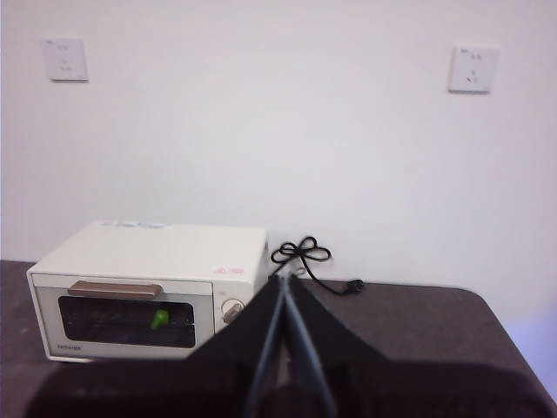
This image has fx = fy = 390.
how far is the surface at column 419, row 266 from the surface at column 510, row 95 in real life Approximately 43.0 cm.
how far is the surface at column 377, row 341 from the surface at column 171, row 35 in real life Approximately 76.9 cm.
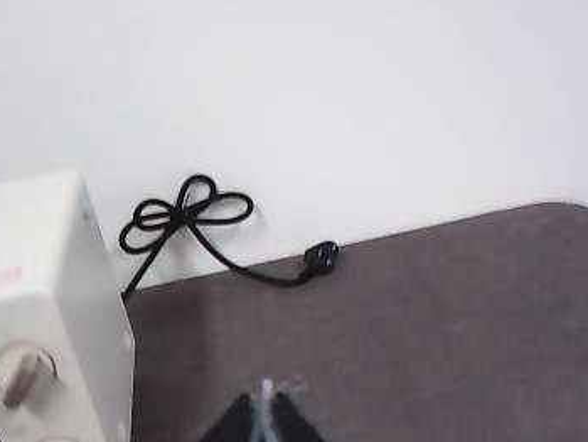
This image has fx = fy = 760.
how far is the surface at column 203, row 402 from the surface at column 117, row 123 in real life Approximately 30.6 cm.
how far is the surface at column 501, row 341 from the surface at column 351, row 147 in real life Approximately 27.4 cm.
